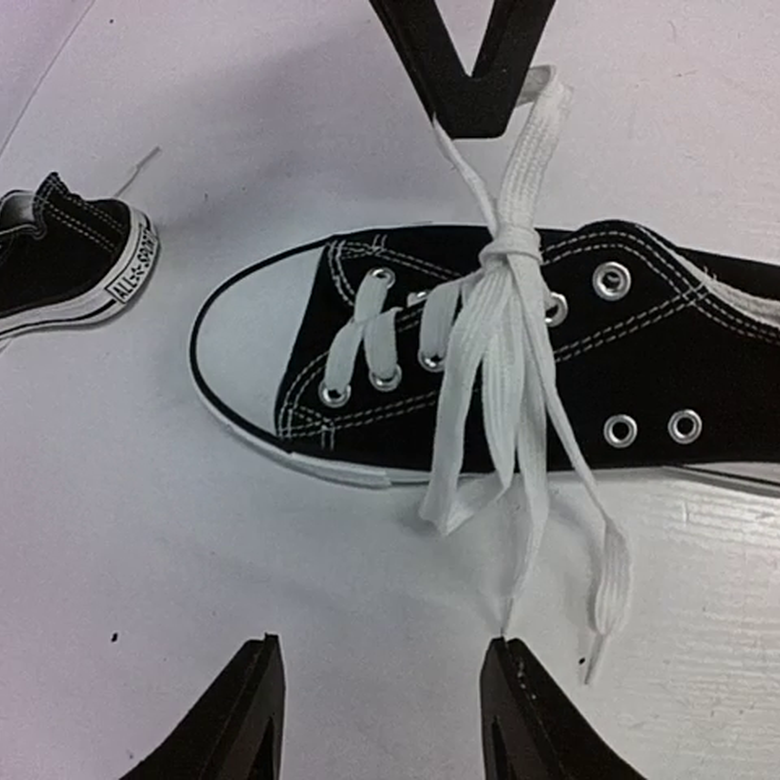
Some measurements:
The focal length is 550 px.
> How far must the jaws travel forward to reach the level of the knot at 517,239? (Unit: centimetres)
6.6 centimetres
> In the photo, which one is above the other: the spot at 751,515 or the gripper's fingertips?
The spot at 751,515
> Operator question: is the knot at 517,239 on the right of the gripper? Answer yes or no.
Yes
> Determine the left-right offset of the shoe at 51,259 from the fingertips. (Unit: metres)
0.176 metres left
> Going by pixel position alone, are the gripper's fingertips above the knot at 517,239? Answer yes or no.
No
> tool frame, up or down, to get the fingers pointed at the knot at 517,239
Up
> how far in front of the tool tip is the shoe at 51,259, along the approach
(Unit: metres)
0.187 metres
